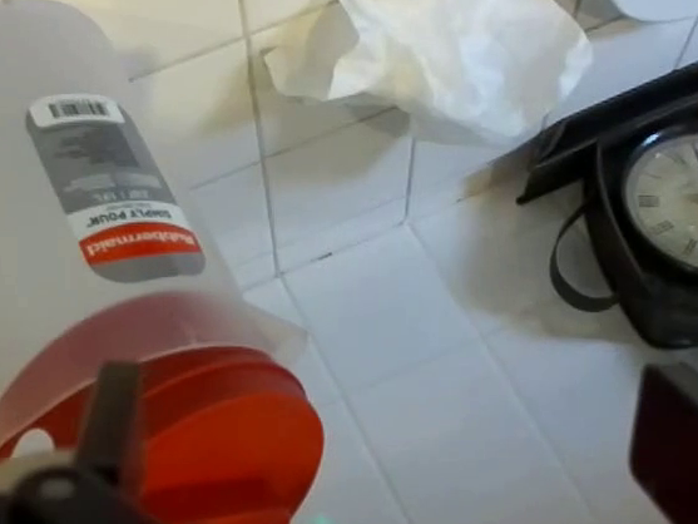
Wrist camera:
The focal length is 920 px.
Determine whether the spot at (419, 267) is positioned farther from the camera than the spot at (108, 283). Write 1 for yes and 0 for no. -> 1
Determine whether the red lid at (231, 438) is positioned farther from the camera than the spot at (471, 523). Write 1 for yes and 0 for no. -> 0
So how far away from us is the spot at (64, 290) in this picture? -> 31.7 cm
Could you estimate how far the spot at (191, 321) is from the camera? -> 31.7 cm
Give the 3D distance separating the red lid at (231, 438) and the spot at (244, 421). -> 0.8 cm
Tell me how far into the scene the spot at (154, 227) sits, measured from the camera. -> 34.5 cm
